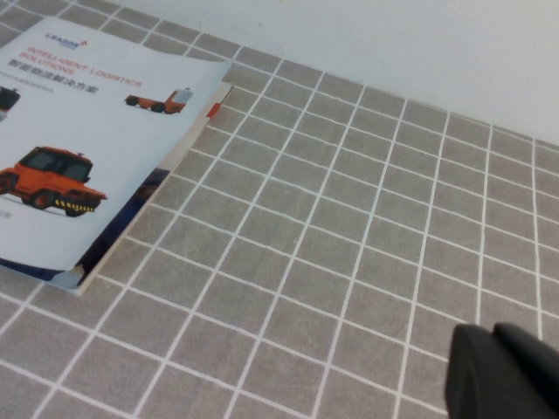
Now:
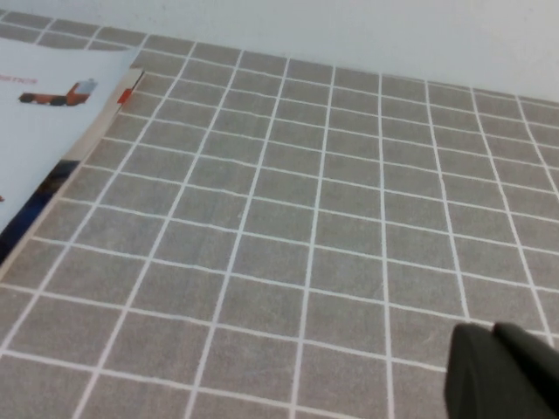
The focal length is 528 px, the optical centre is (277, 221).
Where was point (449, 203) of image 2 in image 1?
[484, 257]
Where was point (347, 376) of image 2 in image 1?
[360, 403]
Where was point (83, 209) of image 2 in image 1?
[168, 216]
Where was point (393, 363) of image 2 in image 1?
[402, 399]
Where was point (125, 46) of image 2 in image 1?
[219, 57]
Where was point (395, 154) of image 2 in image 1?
[445, 198]
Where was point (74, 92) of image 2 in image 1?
[172, 100]
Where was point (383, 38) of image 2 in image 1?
[458, 81]
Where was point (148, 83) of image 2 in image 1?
[234, 97]
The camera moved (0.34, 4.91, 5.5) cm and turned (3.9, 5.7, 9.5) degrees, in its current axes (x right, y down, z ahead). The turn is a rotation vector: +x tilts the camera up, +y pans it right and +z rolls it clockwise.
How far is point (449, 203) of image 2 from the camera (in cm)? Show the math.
Same point in image 1: (484, 257)
Lens distortion: small
With the camera's turn undone = (484, 257) rotated by (-3.9, -5.7, -9.5) degrees = (432, 262)
Disparity in y = 262 - 203 = 59 px
Pixels from centre = 262 - 221 = 41 px
Depth = (focal length × move down - pixels from centre × move ahead) / disparity = (528 × 4.91 - 41 × 5.5) / 59 = (2592.48 - 225.5) / 59 = 2366.98 / 59 = 40.1 cm
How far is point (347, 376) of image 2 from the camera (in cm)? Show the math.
Same point in image 1: (360, 403)
Lens distortion: small
With the camera's turn undone = (360, 403) rotated by (-3.9, -5.7, -9.5) degrees = (341, 429)
Disparity in y = 429 - 376 = 53 px
Pixels from centre = 429 - 221 = 208 px
Depth = (focal length × move down - pixels from centre × move ahead) / disparity = (528 × 4.91 - 208 × 5.5) / 53 = (2592.48 - 1144) / 53 = 1448.48 / 53 = 27.3 cm
